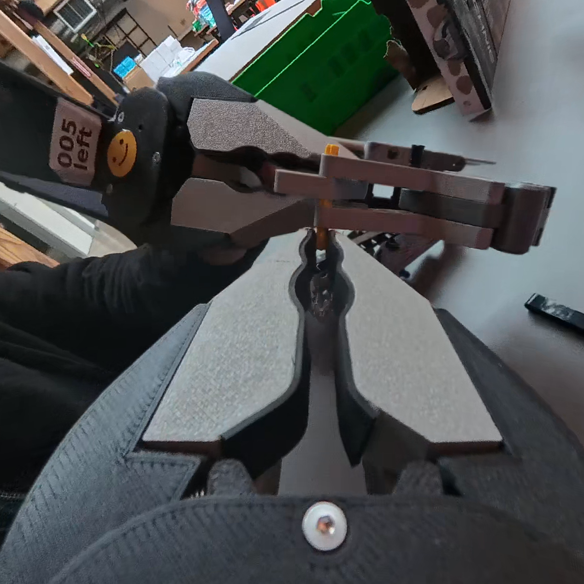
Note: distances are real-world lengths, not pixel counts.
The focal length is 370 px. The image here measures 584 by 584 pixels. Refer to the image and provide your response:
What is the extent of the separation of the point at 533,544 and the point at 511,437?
0.019 meters

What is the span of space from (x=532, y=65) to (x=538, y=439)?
38.0cm

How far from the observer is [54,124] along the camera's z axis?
188 millimetres

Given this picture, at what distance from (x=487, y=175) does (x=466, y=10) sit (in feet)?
0.483

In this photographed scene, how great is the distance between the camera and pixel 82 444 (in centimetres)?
6.9

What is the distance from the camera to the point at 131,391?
7.7 cm

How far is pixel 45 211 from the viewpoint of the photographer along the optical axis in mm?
4354

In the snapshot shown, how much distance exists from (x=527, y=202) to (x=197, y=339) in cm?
11.4

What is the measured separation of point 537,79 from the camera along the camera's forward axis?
292 mm

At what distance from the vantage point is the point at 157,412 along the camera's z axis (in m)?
0.073

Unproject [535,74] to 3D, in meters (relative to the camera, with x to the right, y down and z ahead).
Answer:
(0.215, -0.192, 0.297)

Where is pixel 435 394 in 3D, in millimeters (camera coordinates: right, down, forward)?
(29, 20, 72)

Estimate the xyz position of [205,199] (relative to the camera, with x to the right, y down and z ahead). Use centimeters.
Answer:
(-4.1, -4.5, 18.0)

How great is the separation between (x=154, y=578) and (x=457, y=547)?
38mm

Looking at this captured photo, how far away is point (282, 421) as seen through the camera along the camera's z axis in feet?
0.236

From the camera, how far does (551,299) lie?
0.186 meters

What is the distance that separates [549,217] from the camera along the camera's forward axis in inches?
8.38
